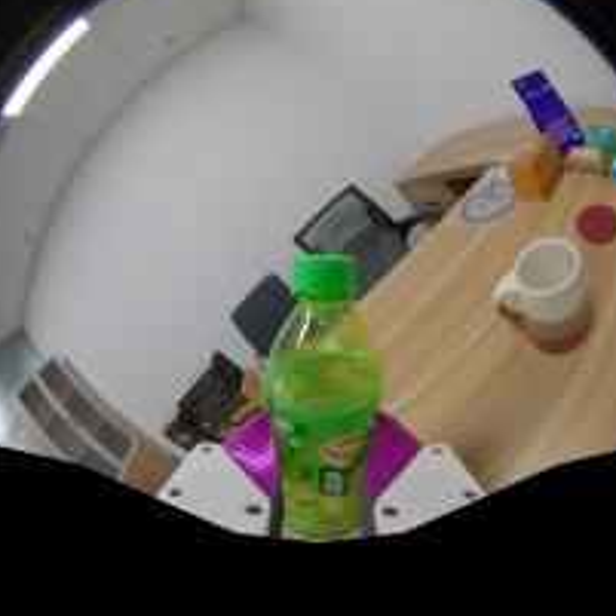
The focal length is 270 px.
**Question:** Distance from camera to the light wooden table located at (436, 320): does it exceed 76 centimetres?
**Answer:** No.

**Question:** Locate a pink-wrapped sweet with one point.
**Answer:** No pink-wrapped sweet in view.

**Question:** Give me the range from the camera to point (452, 329). [cm] Just the number.
**Answer:** 30.8

